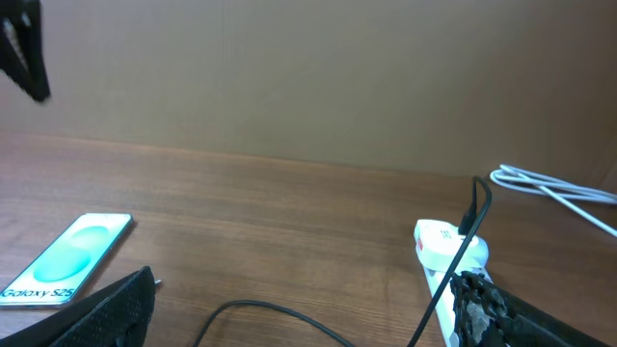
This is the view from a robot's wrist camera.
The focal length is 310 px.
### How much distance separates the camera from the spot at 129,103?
0.627 m

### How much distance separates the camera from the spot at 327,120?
0.598 m

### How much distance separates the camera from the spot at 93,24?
0.567 m

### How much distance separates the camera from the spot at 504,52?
0.513 m

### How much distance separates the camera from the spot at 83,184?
0.500 m

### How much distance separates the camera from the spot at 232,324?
0.290 m

